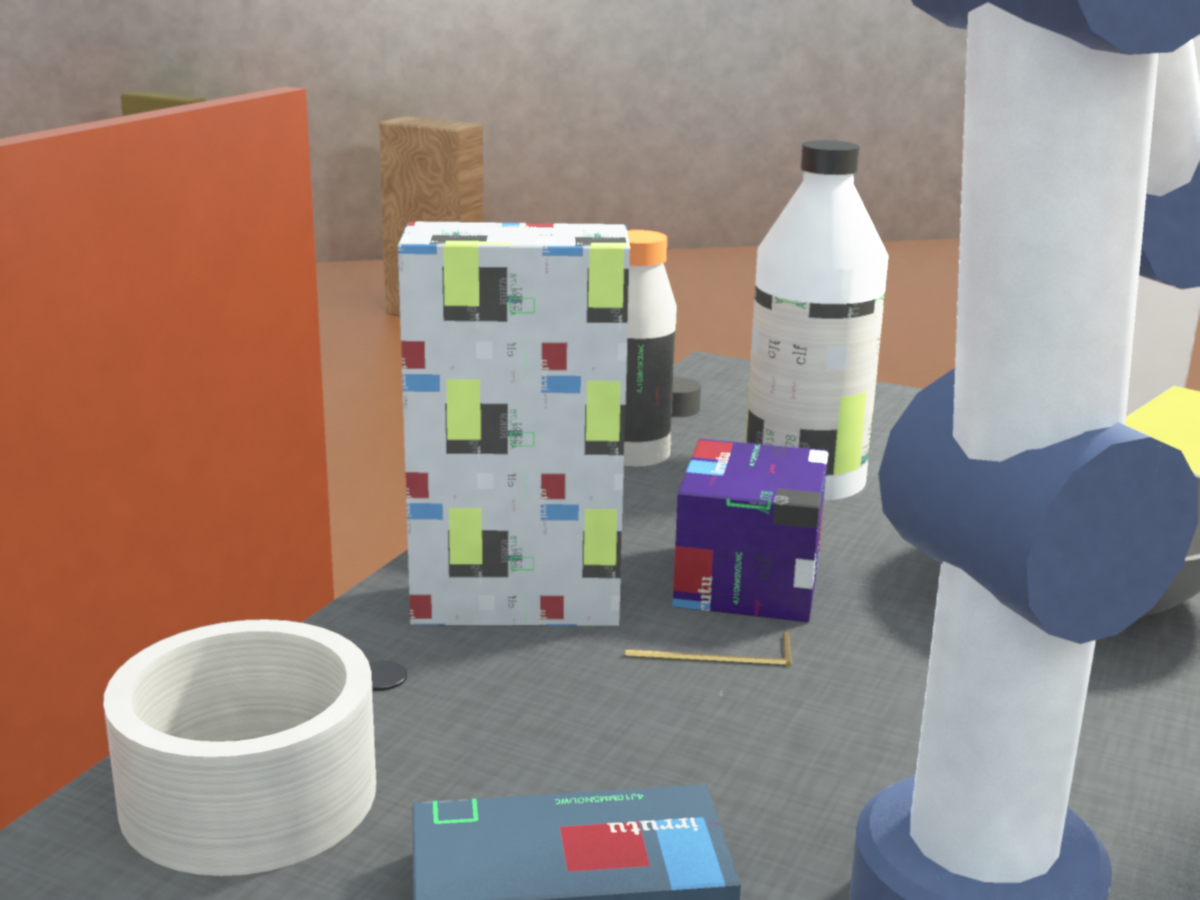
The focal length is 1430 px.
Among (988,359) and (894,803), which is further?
(894,803)

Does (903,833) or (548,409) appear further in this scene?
(548,409)

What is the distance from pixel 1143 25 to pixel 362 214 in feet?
11.265

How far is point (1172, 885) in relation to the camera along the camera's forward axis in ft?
1.625

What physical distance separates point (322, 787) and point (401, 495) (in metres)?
1.834

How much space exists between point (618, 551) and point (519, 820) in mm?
180

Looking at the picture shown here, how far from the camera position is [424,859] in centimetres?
46.6

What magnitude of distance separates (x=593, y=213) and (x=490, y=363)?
323.2 cm

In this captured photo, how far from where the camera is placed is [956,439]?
408 mm

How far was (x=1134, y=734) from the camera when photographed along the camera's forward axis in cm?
58.3

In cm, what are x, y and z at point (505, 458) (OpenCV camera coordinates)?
(-4.1, 0.4, 62.4)

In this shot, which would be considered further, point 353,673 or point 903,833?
point 353,673

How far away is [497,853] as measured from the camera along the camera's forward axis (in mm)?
469

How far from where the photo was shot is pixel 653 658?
63.2 centimetres

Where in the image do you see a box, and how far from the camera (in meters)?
(749, 529), 0.653 meters

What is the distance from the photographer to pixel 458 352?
0.606 m

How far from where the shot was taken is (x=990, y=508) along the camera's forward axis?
39.1cm

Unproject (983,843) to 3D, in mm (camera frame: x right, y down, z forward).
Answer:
(117, 120, 437)
